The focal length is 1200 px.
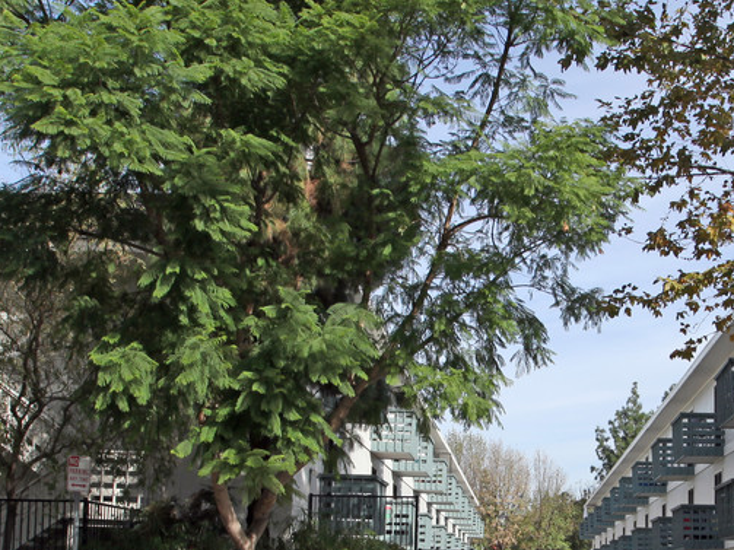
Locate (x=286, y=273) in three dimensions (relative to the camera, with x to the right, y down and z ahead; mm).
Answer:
(-936, -10, 14998)

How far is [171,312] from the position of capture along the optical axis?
46.6 feet

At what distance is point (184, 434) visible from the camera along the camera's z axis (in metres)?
14.8

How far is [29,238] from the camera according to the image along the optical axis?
14241mm

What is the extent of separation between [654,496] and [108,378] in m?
38.2

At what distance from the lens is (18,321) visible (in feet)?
69.8

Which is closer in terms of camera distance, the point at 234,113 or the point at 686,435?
the point at 234,113

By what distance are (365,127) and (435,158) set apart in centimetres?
113

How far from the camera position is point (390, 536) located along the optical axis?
23.6 meters

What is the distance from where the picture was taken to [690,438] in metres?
30.9

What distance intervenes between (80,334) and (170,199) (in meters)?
2.69

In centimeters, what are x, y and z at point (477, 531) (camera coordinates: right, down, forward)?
(731, 1698, 7899)

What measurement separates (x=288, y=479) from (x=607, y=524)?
49123 millimetres

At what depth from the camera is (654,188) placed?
16093 millimetres

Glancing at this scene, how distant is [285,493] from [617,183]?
17.7 feet

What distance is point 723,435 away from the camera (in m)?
30.8

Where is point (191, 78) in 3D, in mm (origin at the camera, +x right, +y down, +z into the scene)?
(-1719, -1981, 12750)

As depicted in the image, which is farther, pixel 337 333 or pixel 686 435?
pixel 686 435

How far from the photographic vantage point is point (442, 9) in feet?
45.0

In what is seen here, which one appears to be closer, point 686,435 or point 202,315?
point 202,315

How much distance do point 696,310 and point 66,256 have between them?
800cm
